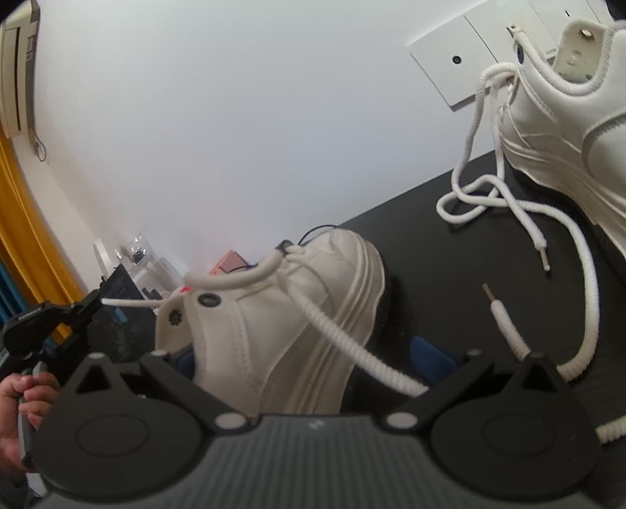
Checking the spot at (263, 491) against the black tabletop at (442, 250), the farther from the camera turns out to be the black tabletop at (442, 250).
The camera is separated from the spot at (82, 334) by 267 mm.
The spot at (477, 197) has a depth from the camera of 212 mm.
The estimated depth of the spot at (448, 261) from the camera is 201 mm.
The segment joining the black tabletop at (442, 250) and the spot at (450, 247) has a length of 7 mm.
